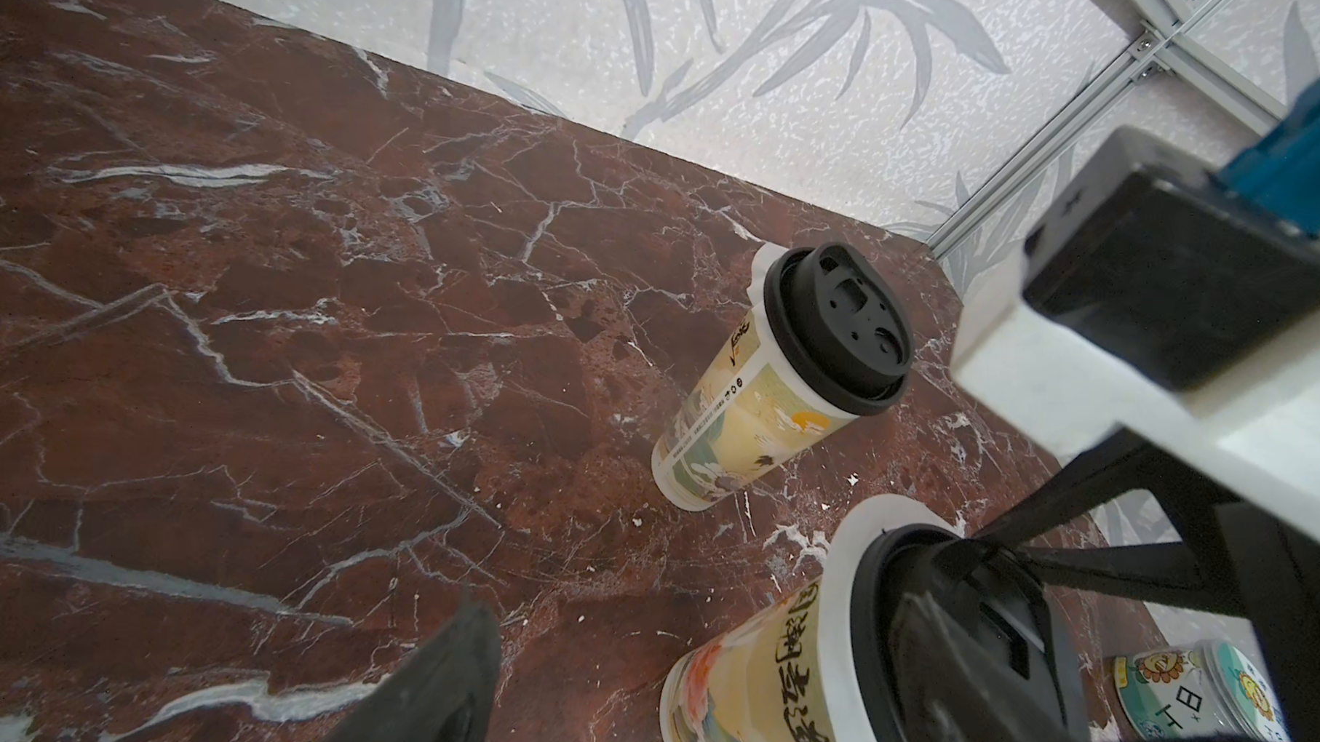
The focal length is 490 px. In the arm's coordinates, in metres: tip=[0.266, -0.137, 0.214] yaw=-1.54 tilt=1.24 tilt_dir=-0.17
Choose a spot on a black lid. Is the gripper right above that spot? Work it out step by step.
Black lid: pixel (838, 328)
Going straight down, the gripper lands at: (485, 734)
Gap right in the picture ≈ 0.084 m
Gap up in the picture ≈ 0.127 m
Picture right, in the arm's axes = (cos(yaw), sin(yaw)) = (cos(-1.54), sin(-1.54)) = (0.031, -1.000)
Picture up, in the arm's axes = (-sin(yaw), cos(yaw)) = (1.000, 0.031)
Move = gap right × picture right + gap up × picture up = 0.084 × (0.031, -1.000) + 0.127 × (1.000, 0.031) = (0.130, -0.080) m
Target = tip + move = (0.266, -0.137) + (0.130, -0.080) = (0.396, -0.217) m
Distance to move = √(0.130² + (-0.080)²) = 0.153 m
Lined up (within 0.02 m)? 0.153 ≥ 0.02, so no
